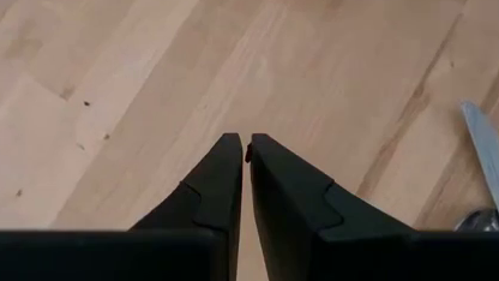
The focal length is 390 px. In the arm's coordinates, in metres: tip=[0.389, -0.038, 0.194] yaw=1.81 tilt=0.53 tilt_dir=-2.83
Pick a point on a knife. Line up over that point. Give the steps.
Knife: at (488, 143)
Going straight down, the gripper lands at: (238, 155)
Gap right in the picture ≈ 0.188 m
Gap up in the picture ≈ 0.008 m
Picture right, in the arm's axes = (cos(yaw), sin(yaw)) = (cos(1.81), sin(1.81)) = (-0.237, 0.972)
Picture up, in the arm's axes = (-sin(yaw), cos(yaw)) = (-0.972, -0.237)
Move = gap right × picture right + gap up × picture up = 0.188 × (-0.237, 0.972) + 0.008 × (-0.972, -0.237) = (-0.052, 0.181) m
Goal = tip + move = (0.389, -0.038) + (-0.052, 0.181) = (0.337, 0.143) m
Length of the move = √((-0.052)² + 0.181²) = 0.188 m
Lined up already (within 0.02 m)? 0.188 ≥ 0.02, so no
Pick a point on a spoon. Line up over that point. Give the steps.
Spoon: at (482, 220)
Going straight down, the gripper lands at: (238, 155)
Gap right in the picture ≈ 0.176 m
Gap up in the picture ≈ -0.047 m
Picture right, in the arm's axes = (cos(yaw), sin(yaw)) = (cos(1.81), sin(1.81)) = (-0.237, 0.972)
Picture up, in the arm's axes = (-sin(yaw), cos(yaw)) = (-0.972, -0.237)
Move = gap right × picture right + gap up × picture up = 0.176 × (-0.237, 0.972) + (-0.047) × (-0.972, -0.237) = (0.004, 0.182) m
Goal = tip + move = (0.389, -0.038) + (0.004, 0.182) = (0.393, 0.144) m
Length of the move = √(0.004² + 0.182²) = 0.182 m
Lined up already (within 0.02 m)? 0.182 ≥ 0.02, so no
